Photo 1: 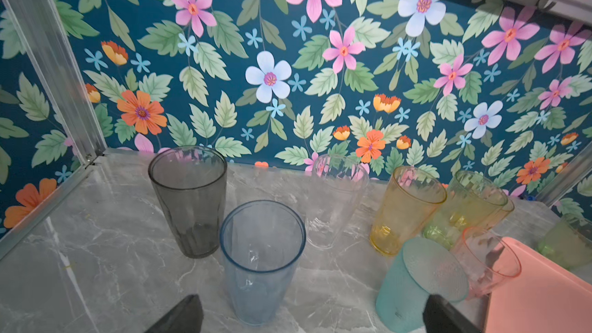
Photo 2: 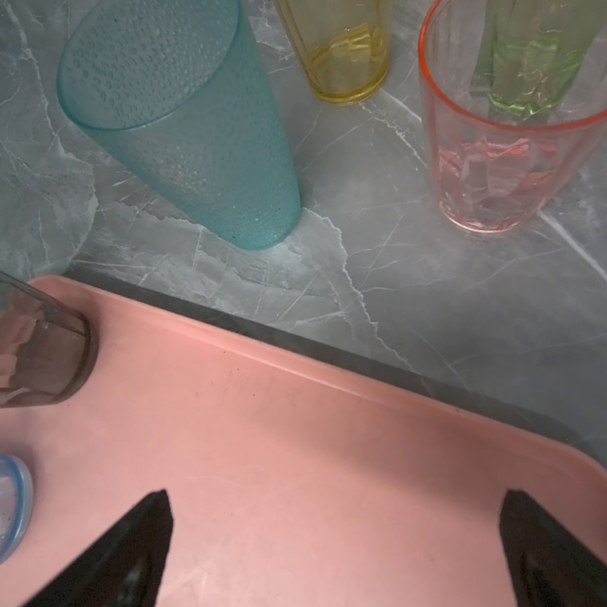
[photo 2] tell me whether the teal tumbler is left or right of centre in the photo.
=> left
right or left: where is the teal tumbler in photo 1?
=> right
